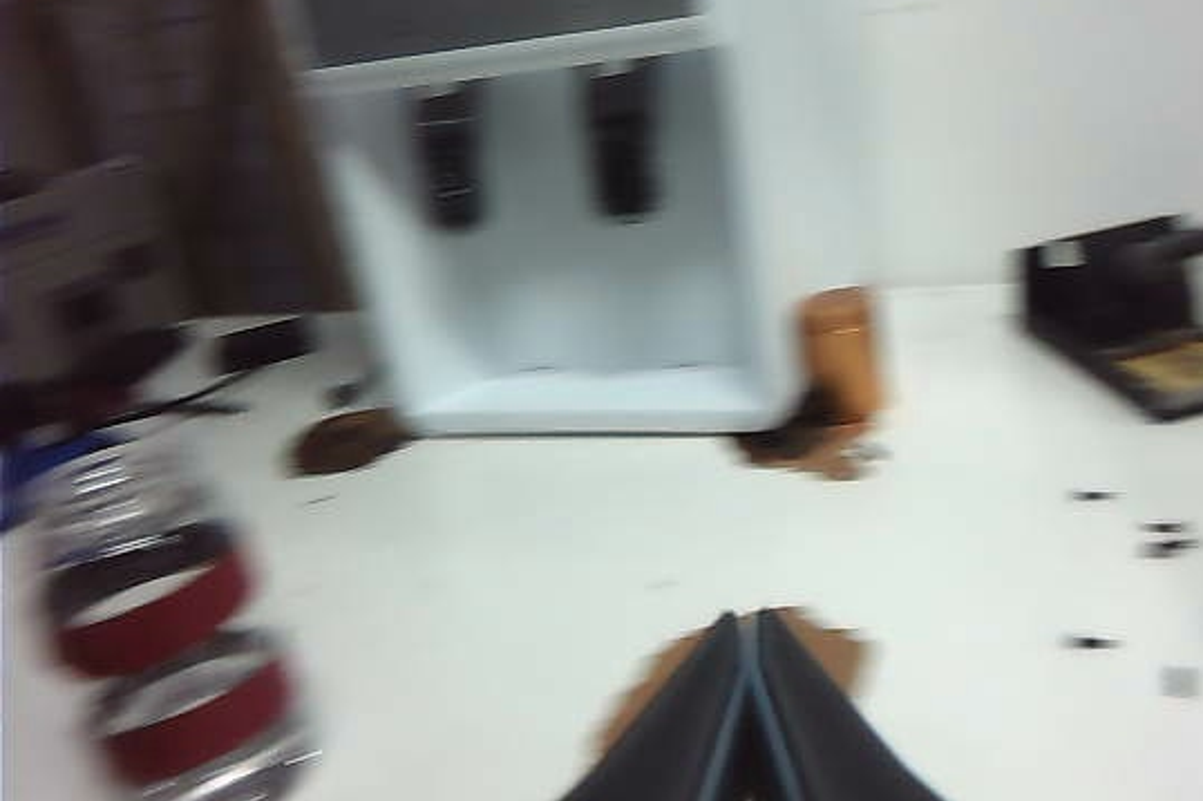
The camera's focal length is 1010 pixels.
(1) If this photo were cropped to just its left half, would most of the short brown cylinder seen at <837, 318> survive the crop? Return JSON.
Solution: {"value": "no"}
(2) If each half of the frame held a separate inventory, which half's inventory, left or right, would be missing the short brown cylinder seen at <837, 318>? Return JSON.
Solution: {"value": "left"}
